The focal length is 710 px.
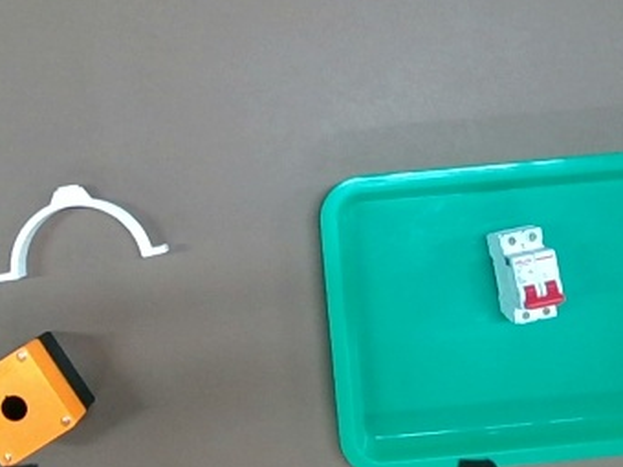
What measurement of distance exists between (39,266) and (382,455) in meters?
0.34

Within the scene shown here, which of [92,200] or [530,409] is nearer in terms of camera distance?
[92,200]

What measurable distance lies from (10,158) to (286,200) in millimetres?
247

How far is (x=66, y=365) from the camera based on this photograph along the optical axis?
622 mm

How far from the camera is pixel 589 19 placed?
61.8 cm

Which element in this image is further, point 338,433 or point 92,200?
point 338,433

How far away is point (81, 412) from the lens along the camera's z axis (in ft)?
1.93

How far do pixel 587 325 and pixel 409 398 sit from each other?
0.565ft

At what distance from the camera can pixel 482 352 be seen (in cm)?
64.1

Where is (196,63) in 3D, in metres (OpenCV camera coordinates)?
(-0.100, -0.149, 0.613)

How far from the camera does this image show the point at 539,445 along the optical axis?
2.048 ft

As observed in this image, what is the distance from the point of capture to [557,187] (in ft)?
2.07

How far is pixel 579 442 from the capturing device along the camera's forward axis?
0.62 metres

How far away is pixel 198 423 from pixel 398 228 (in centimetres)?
25.2

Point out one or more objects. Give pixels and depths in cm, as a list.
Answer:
- green tray (512,167): 60.4 cm

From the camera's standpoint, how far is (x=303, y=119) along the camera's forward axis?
2.033ft

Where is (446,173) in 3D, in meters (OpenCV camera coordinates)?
(0.114, -0.051, 0.604)
